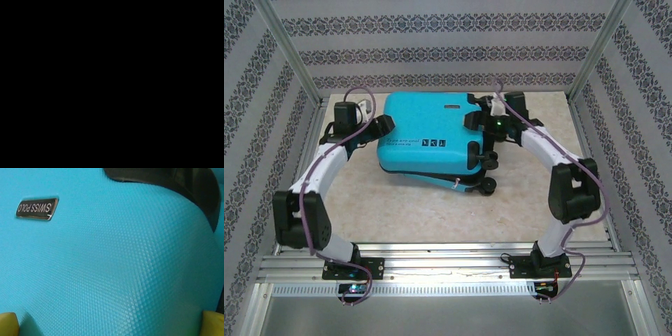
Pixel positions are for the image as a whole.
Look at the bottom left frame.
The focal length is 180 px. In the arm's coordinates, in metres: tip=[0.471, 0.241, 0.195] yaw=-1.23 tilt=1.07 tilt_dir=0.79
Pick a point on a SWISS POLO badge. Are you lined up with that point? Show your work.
SWISS POLO badge: at (37, 208)
Where the gripper would land, going straight down: (104, 322)
Offset right in the image ≈ -0.036 m
Offset up in the image ≈ 0.073 m
Image right, in the arm's axes = (cos(yaw), sin(yaw)) = (cos(-1.23), sin(-1.23)) = (0.334, -0.942)
Image up, in the arm's axes = (-sin(yaw), cos(yaw)) = (0.942, 0.334)
Move = offset right * image right + offset up * image up = -0.036 * (0.334, -0.942) + 0.073 * (0.942, 0.334) = (0.057, 0.058) m
Target = tip + move = (0.471, 0.241) + (0.057, 0.058) = (0.528, 0.299) m
Distance to move = sqrt(0.057^2 + 0.058^2) = 0.081 m
Lined up (within 0.02 m)? 0.081 >= 0.02, so no
